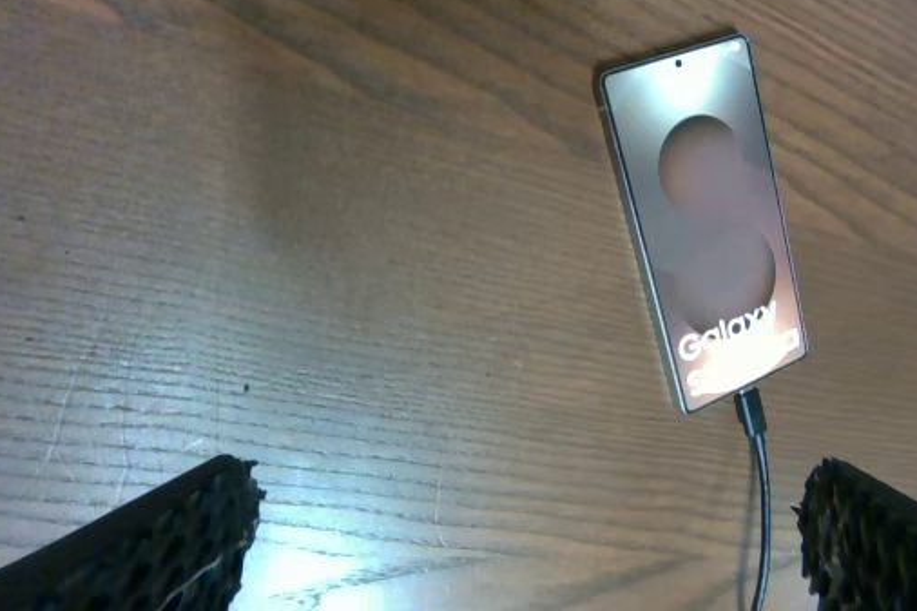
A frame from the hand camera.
[INFO] the phone long side: 0.160 meters
